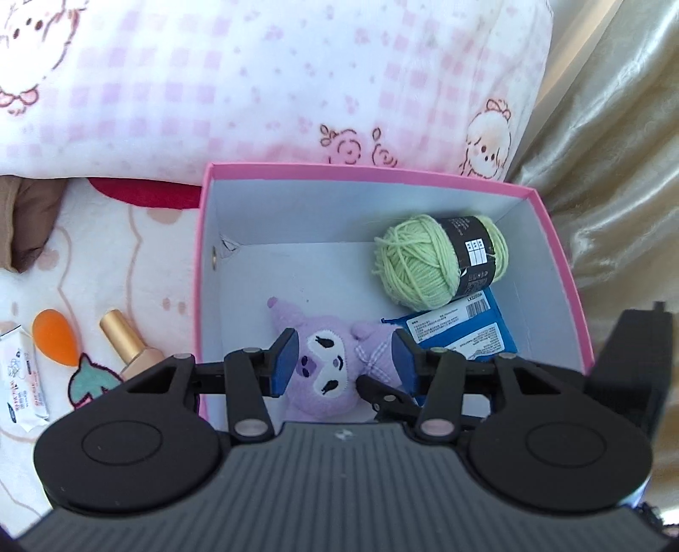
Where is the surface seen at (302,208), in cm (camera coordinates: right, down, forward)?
(-3.0, -4.0, 23.5)

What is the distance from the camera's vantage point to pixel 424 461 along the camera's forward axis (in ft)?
0.161

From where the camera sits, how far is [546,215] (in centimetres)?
24.6

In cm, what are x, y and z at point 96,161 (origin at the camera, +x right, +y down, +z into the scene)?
(-19.7, -8.0, 18.7)

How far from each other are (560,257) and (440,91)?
19.0 cm

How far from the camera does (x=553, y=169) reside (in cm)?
44.3

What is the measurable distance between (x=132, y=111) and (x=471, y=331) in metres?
0.343

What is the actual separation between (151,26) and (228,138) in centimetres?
11.8

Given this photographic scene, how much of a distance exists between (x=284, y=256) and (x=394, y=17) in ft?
0.788

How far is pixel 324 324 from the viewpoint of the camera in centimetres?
23.0

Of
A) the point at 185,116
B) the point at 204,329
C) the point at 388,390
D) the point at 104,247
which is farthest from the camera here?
the point at 104,247

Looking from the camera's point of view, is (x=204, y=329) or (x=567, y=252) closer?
(x=204, y=329)

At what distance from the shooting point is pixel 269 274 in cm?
26.8

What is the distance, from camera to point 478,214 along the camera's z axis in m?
0.281

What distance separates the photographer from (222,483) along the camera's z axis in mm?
42

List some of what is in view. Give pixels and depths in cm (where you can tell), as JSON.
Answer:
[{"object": "green yarn ball", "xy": [429, 259], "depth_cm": 23.4}, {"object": "pink box", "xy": [203, 238], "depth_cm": 16.2}, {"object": "blue packet", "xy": [467, 331], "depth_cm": 27.3}, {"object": "white tube packet", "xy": [21, 382]}, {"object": "purple plush toy", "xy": [327, 374], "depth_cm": 21.0}, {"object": "orange makeup sponge", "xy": [55, 336]}]

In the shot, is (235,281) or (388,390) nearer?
(388,390)

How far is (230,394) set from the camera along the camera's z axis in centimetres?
7.3
